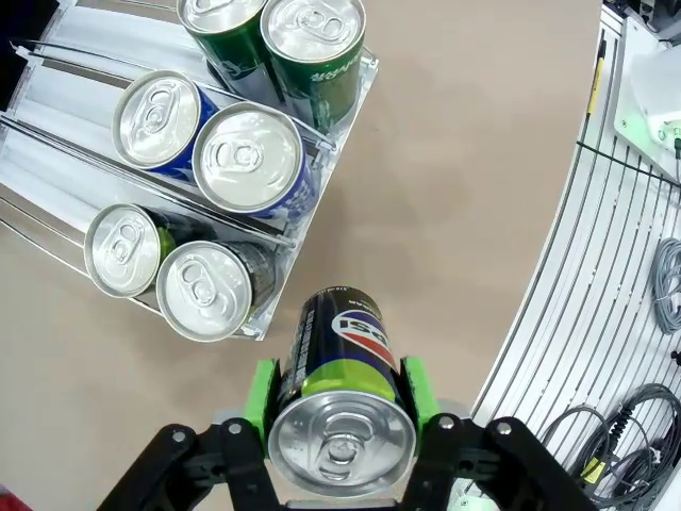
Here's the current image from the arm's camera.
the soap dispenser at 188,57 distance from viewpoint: no soap dispenser in view
estimated depth of the black-and-green can at 343,338: 14.1 cm
